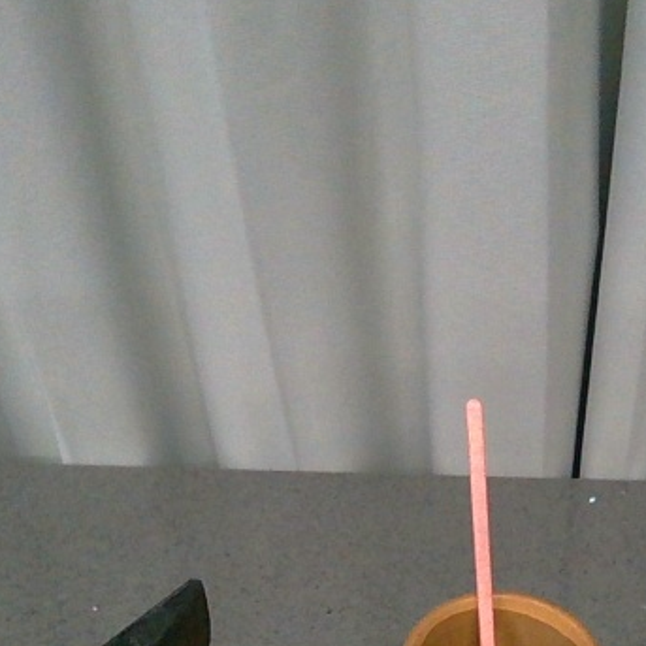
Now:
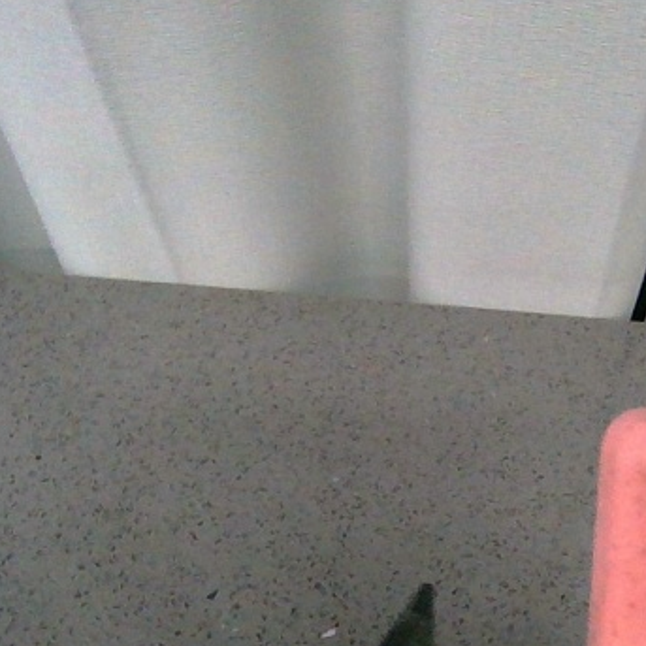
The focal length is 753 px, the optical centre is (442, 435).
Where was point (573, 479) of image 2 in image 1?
[527, 555]
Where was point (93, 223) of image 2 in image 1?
[250, 438]
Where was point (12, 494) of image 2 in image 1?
[215, 573]
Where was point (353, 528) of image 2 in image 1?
[404, 582]
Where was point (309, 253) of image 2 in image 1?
[372, 450]
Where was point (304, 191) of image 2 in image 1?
[370, 414]
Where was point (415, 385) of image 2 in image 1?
[436, 515]
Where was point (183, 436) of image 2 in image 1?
[307, 544]
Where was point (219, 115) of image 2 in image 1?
[328, 376]
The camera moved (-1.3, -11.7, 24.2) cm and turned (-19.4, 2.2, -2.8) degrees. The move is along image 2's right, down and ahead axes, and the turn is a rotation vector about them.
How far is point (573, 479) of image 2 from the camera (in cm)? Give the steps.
Match in image 1: (527, 555)
Lens distortion: small
Without the rotation = (527, 555) rotated by (19.4, -2.2, 2.8) degrees = (498, 301)
Parallax in y = 301 - 479 = -178 px
Pixels from centre = 301 - 435 = -134 px
Depth = (focal length · move down - pixels from centre · move ahead) / parallax = (753 · (-11.7) - (-134) · 24.2) / (-178) = (-8810.1 - (-3242.8)) / (-178) = -5567.3 / (-178) = 31.3 cm
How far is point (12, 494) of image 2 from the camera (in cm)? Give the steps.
Match in image 1: (215, 573)
Lens distortion: small
Without the rotation = (215, 573) rotated by (19.4, -2.2, 2.8) degrees = (183, 304)
Parallax in y = 304 - 494 = -190 px
Pixels from centre = 304 - 435 = -131 px
Depth = (focal length · move down - pixels from centre · move ahead) / parallax = (753 · (-11.7) - (-131) · 24.2) / (-190) = (-8810.1 - (-3170.2)) / (-190) = -5639.9 / (-190) = 29.7 cm
